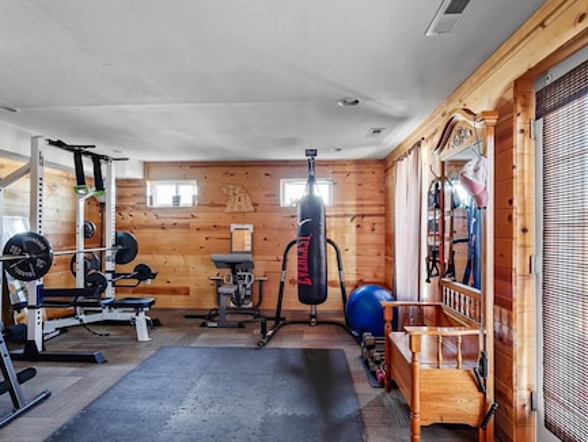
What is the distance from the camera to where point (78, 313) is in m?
4.57

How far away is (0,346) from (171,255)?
3217 mm

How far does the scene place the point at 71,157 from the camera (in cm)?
481

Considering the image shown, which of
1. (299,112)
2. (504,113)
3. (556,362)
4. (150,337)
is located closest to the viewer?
(556,362)

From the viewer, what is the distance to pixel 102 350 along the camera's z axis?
3.98 metres

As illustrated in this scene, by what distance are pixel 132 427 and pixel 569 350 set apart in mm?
2526

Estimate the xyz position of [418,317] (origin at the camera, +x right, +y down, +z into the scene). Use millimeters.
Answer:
(1075, 832, 3156)

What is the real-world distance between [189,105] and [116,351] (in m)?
2.66

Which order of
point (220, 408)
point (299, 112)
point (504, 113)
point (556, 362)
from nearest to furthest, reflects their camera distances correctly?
point (556, 362) → point (504, 113) → point (220, 408) → point (299, 112)

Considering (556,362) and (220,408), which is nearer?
(556,362)

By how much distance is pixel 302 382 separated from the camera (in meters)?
3.04

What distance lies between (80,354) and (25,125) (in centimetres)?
231

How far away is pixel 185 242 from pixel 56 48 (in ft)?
12.7

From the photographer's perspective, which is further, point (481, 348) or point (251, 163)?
point (251, 163)

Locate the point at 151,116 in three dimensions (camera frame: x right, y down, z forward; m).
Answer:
(-1.30, -0.95, 3.42)

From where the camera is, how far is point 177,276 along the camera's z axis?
577 cm

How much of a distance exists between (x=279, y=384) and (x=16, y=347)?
3.09m

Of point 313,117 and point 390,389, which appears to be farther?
point 313,117

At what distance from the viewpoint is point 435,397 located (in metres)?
2.15

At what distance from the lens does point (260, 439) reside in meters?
2.20

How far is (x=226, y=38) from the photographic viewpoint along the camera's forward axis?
6.65ft

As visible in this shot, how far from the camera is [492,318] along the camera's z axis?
2.09m

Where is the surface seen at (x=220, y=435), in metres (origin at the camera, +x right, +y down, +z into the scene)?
(-0.45, 1.31, 2.25)
